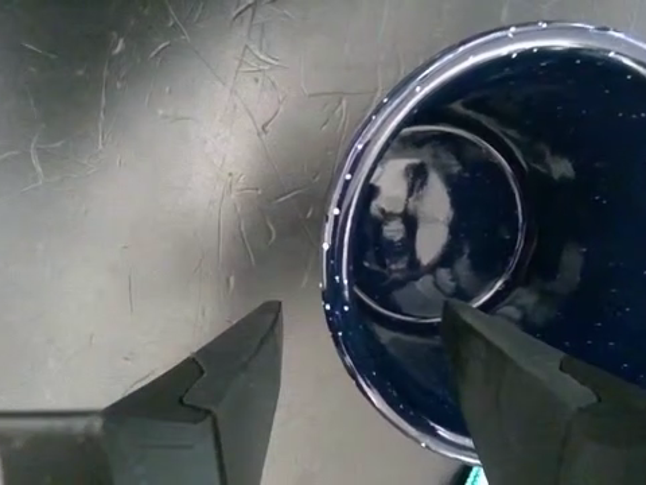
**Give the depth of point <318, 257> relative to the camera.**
Approximately 7.2 in

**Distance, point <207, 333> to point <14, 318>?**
Approximately 3.0 in

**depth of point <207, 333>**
Approximately 7.2 in

